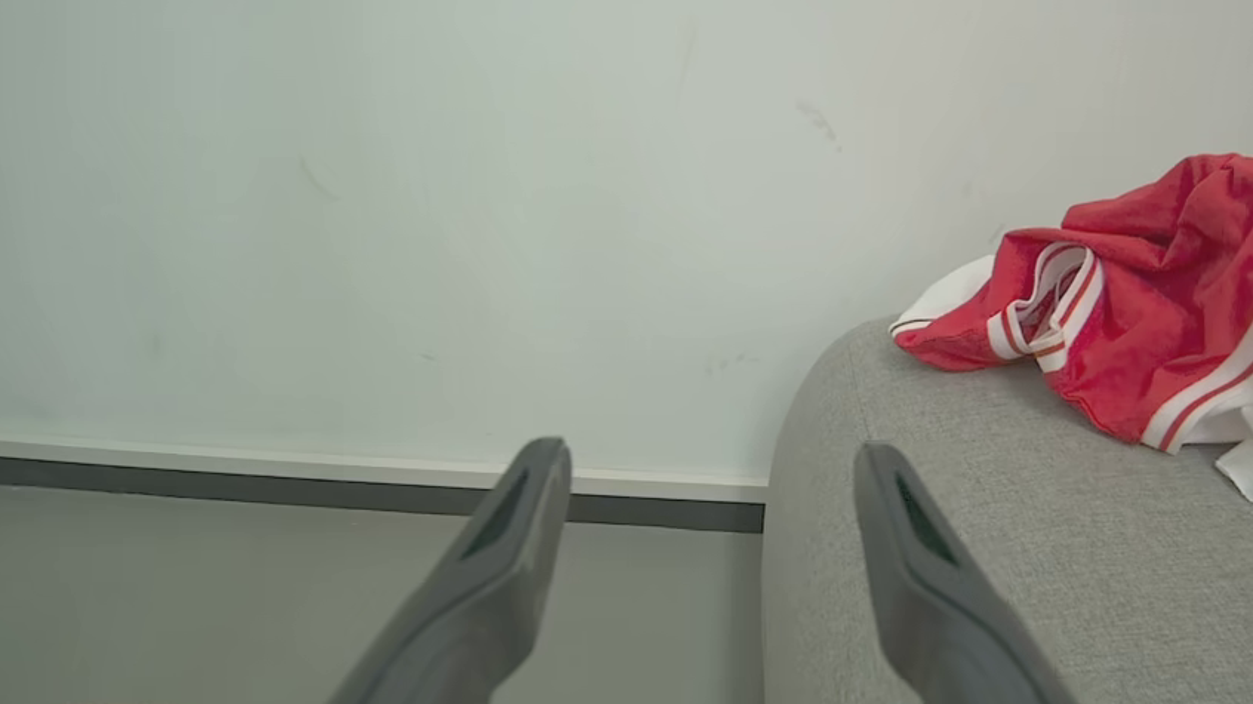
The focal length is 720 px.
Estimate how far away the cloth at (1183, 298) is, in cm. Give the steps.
Real size ~ 13.3 cm
Edges: (1125, 439), (1243, 156)
Size in the image = sqrt((1243 - 1125)**2 + (439 - 156)**2) = 307 px
Distance = focal length * real size / size in the image = 720 * 13.3 / 307 = 31.2 cm
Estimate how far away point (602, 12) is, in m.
0.53
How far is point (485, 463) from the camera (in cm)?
76.4
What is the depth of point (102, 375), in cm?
72.7
